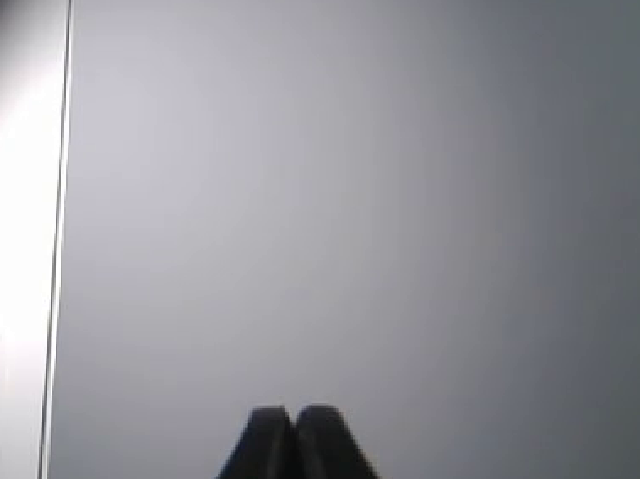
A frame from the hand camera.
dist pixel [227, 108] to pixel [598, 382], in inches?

I get 19.6 inches.

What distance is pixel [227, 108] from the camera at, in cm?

It's about 95.2 centimetres away.

